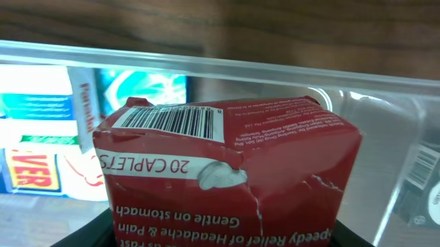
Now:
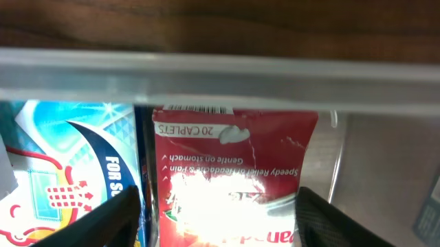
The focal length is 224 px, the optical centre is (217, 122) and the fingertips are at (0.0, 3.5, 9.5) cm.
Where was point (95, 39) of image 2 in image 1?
[157, 40]
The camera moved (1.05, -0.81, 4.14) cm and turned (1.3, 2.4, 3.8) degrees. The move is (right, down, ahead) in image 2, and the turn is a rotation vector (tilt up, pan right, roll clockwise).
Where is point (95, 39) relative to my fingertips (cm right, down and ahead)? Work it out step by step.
In image 1: (157, 40)
Lens distortion: small
Corrected for the turn = (157, 40) rotated by (-1.3, -2.4, -3.8) degrees = (142, 49)
Disparity in x = 142 − 95 = 47 px
Pixels from centre = 142 − 217 = -75 px
Depth = (focal length × move right − pixels from centre × move ahead) / disparity = (224 × 1.05 − (-75) × 4.14) / 47 = (235.2 − (-310.5)) / 47 = 545.7 / 47 = 11.6 cm
Right of the camera = (x − centre x) × depth / focal length = (95 − 217) × 11.6 / 224 = -6.3 cm
Down from the camera = (y − centre y) × depth / focal length = (39 − 122) × 11.6 / 224 = -4.3 cm
Offset = (right, down, depth) − fingertips = (-6.3, -4.3, 11.6) − (0.0, 3.5, 9.5) = (-6.3, -7.8, 2.1) cm
Between the fingers? no
